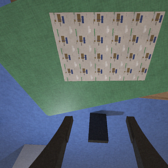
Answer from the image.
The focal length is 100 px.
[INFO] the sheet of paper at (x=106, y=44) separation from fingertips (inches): 10.4
